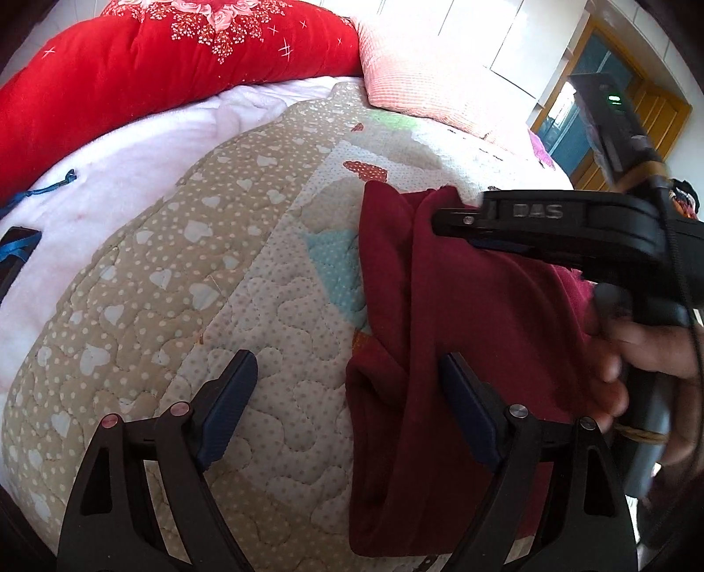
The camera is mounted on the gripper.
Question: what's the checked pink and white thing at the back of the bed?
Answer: a pillow

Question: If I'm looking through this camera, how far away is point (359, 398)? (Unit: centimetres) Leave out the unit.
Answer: 13.1

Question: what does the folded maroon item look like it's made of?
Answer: It looks like soft, thick fabric, maybe fleece.

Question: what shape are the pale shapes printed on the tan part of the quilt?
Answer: hearts

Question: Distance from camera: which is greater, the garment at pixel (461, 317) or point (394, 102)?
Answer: point (394, 102)

